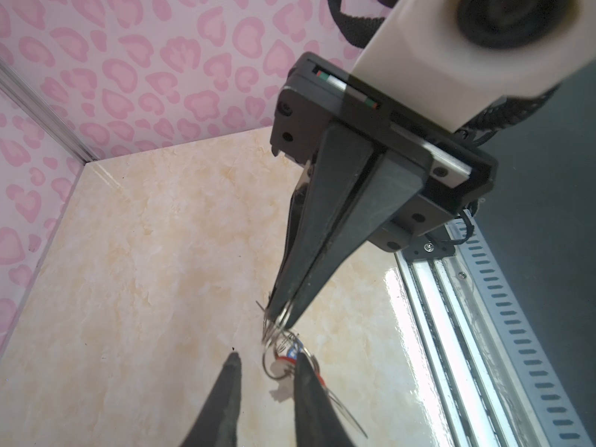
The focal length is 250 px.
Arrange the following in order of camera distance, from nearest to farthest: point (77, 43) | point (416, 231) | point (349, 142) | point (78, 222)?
point (349, 142)
point (416, 231)
point (77, 43)
point (78, 222)

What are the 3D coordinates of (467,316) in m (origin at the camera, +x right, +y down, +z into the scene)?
(0.228, 0.119, 0.376)

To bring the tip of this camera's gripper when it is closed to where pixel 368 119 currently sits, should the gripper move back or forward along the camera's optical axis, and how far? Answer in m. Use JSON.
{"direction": "forward", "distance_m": 0.017}

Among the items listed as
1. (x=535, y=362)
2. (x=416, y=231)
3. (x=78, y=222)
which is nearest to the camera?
(x=416, y=231)

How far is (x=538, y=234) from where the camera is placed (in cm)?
42.7

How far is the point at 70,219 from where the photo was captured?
1.716 ft

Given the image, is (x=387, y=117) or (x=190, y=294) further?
(x=190, y=294)

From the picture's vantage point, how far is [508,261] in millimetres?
410

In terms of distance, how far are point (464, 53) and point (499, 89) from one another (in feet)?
0.04

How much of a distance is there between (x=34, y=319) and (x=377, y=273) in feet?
2.06

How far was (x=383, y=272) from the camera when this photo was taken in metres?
0.41

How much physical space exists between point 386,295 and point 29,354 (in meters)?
0.61

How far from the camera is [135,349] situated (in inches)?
14.89

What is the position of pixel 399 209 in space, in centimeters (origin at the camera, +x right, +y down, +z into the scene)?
(4.0, -0.5, 10.7)

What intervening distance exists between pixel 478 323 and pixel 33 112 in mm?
940

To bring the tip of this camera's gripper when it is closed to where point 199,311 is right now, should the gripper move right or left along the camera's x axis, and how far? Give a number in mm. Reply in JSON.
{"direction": "left", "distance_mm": 152}

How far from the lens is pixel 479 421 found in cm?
32.4

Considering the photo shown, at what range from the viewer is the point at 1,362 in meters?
0.38

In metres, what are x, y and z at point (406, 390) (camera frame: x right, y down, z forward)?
(0.134, 0.198, 0.340)

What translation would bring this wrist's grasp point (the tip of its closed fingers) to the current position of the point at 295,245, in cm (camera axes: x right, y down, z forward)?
(1.2, -4.2, 1.2)

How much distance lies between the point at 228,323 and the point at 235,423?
13.42 inches

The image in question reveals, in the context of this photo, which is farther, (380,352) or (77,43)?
(77,43)

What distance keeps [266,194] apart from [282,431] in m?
0.36

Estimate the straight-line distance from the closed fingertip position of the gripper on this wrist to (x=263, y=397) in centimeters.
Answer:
30.3

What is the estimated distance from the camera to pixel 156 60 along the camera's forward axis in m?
0.51

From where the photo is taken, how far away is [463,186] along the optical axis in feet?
0.42
